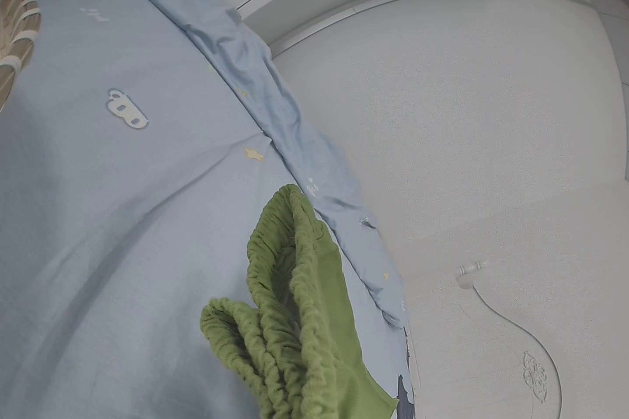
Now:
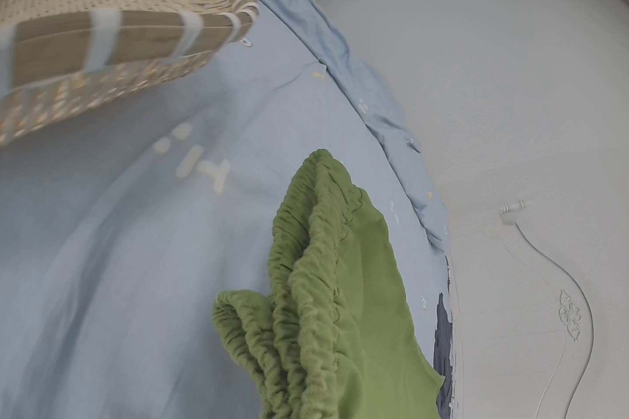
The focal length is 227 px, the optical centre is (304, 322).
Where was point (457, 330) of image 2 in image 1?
[419, 406]
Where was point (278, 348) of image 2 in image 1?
moved
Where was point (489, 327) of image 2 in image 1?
[452, 400]
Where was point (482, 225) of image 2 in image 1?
[438, 291]
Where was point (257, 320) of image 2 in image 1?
moved
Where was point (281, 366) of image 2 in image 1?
moved
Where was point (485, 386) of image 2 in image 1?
out of view
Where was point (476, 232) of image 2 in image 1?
[433, 299]
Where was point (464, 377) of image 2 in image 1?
out of view
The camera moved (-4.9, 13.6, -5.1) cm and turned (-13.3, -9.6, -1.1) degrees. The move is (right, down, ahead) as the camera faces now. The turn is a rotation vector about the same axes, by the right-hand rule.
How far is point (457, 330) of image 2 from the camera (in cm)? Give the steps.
Match in image 1: (419, 406)
Lens distortion: too large to triangulate
Depth ≈ 92.6 cm
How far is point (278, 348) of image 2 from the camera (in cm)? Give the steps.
Match in image 1: it moved, so can't triangulate
Depth ≈ 8.1 cm
